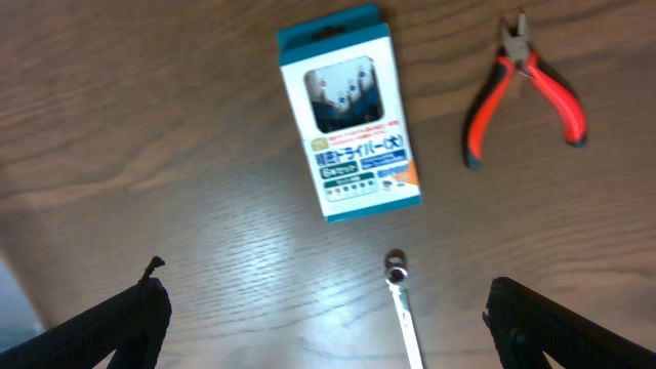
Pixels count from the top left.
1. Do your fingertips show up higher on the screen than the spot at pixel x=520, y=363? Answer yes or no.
yes
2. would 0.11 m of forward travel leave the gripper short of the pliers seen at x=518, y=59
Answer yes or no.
yes
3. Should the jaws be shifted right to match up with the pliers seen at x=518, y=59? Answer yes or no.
yes
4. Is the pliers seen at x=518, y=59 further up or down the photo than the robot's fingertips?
up
